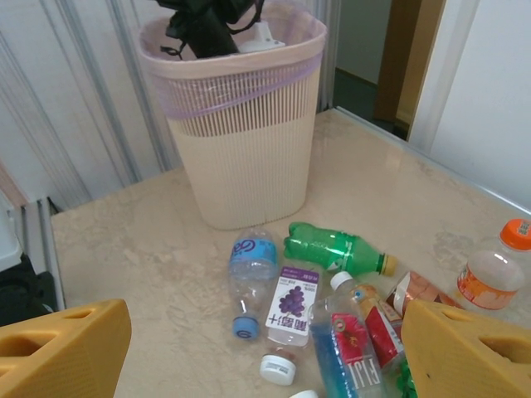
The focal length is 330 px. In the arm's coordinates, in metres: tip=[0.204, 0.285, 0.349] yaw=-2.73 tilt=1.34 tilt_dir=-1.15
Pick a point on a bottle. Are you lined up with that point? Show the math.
Bottle: at (338, 250)
Going straight down, the gripper lands: below the picture
Offset right in the picture ≈ 0.087 m
Offset up in the picture ≈ 0.257 m
Picture right, in the arm's axes = (cos(yaw), sin(yaw)) = (cos(-2.73), sin(-2.73)) = (-0.916, -0.400)
Picture up, in the arm's axes = (-sin(yaw), cos(yaw)) = (0.400, -0.916)
Move = offset right × picture right + offset up × picture up = 0.087 × (-0.916, -0.400) + 0.257 × (0.400, -0.916) = (0.023, -0.270) m
Target = tip + move = (0.204, 0.285) + (0.023, -0.270) = (0.227, 0.015) m
Length of the move = √(0.023² + (-0.270)²) = 0.271 m
Lined up (within 0.02 m)? 0.271 ≥ 0.02, so no
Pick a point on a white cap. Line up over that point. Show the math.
White cap: at (277, 369)
Going straight down, the gripper lands: below the picture
Offset right in the picture ≈ -0.003 m
Offset up in the picture ≈ 0.104 m
Picture right, in the arm's axes = (cos(yaw), sin(yaw)) = (cos(-2.73), sin(-2.73)) = (-0.916, -0.400)
Picture up, in the arm's axes = (-sin(yaw), cos(yaw)) = (0.400, -0.916)
Move = offset right × picture right + offset up × picture up = -0.003 × (-0.916, -0.400) + 0.104 × (0.400, -0.916) = (0.044, -0.094) m
Target = tip + move = (0.204, 0.285) + (0.044, -0.094) = (0.248, 0.191) m
Length of the move = √(0.044² + (-0.094)²) = 0.104 m
Lined up before the move (within 0.02 m)? 0.104 ≥ 0.02, so no
